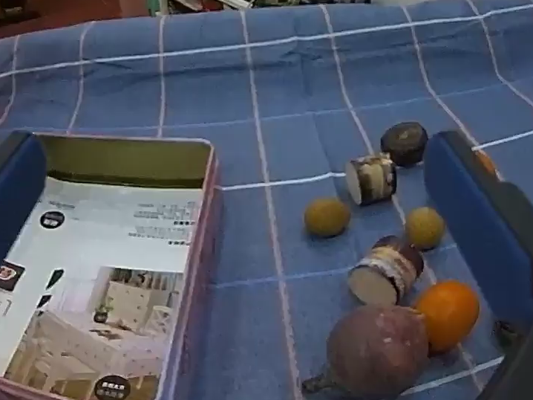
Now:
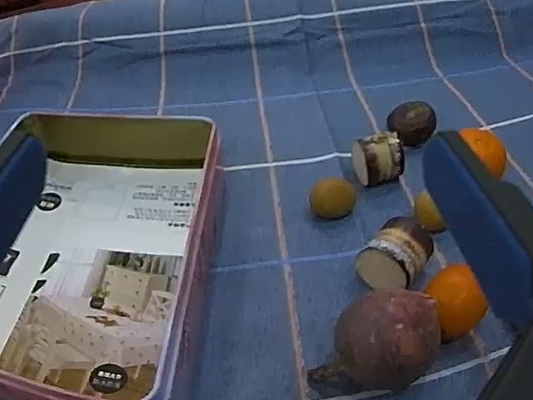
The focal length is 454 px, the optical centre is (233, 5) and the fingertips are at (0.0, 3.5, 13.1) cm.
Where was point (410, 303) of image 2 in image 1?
[399, 318]
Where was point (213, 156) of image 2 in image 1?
[212, 176]
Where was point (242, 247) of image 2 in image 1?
[240, 264]
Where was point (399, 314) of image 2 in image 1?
[387, 328]
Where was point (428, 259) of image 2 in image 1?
[418, 276]
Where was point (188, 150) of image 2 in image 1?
[187, 170]
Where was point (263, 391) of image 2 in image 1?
out of view
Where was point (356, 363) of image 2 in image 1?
[348, 374]
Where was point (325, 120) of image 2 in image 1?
[320, 140]
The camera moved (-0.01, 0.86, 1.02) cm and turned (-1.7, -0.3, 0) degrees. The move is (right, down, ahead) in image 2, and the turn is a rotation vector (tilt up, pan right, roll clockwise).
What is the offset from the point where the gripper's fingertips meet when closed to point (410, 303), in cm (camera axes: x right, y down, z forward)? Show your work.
In image 1: (399, 318)
Lens distortion: too large to triangulate
Estimated depth ≈ 14.9 cm
Right of the camera ≈ 7.4 cm
Down from the camera ≈ 12.4 cm
Offset = (right, down, depth) - fingertips = (7.4, 12.4, 14.9) - (0.0, 3.5, 13.1) = (7.4, 8.9, 1.8) cm
Would the fingertips close on that exact spot? no
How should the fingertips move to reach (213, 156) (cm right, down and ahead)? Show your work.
In image 1: (212, 176)
Lens distortion: small
With the camera's turn undone = (212, 176) rotated by (1.7, 0.3, 0) degrees = (215, 161)
Parallax in y = 161 - 156 = 5 px, too small to triangulate
Estimated depth ≈ 26.7 cm
Right of the camera ≈ -1.2 cm
Down from the camera ≈ 9.2 cm
Offset = (right, down, depth) - fingertips = (-1.2, 9.2, 26.7) - (0.0, 3.5, 13.1) = (-1.2, 5.7, 13.6) cm
Would the fingertips close on that exact spot? no
